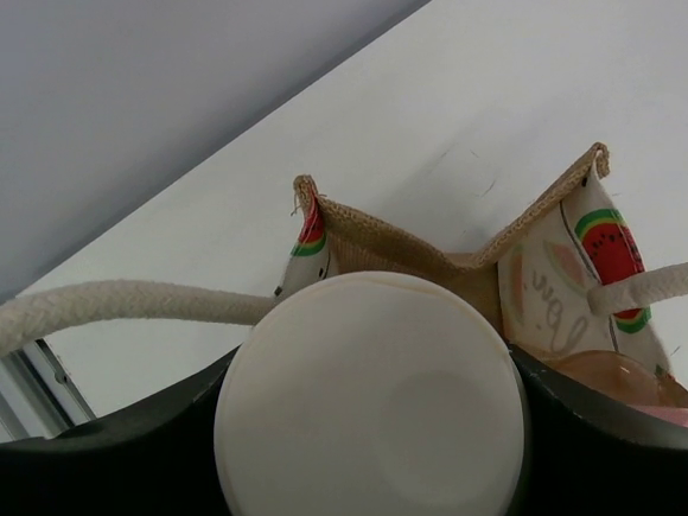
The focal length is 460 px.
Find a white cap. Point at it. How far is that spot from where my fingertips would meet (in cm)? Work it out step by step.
Where the fingertips would meet: pixel (377, 343), depth ≈ 14.9 cm
White cap: pixel (370, 430), depth ≈ 8.8 cm
Forward = object depth - fingertip depth = 8.8 - 14.9 = -6.1 cm
Right of the fingertips ≈ -0.1 cm
Down from the fingertips ≈ 0.9 cm
Straight-line distance = √(forward² + right² + down²) = √((-6.1)² + (-0.1)² + 0.9²) = 6.2 cm
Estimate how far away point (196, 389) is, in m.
0.09
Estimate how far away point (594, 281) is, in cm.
18.8
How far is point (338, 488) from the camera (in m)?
0.09
